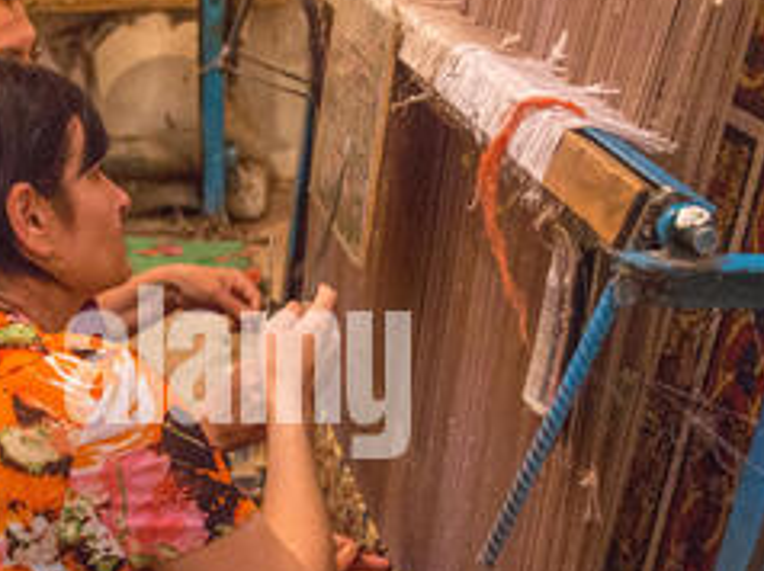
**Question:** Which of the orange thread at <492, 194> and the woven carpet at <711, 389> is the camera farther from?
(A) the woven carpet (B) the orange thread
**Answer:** A

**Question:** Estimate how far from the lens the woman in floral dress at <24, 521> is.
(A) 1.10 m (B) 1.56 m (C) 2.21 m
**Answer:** C

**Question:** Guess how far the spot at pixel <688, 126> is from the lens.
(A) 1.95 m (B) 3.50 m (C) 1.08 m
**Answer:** A

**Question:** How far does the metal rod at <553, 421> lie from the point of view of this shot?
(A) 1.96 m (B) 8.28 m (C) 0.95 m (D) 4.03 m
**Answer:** A

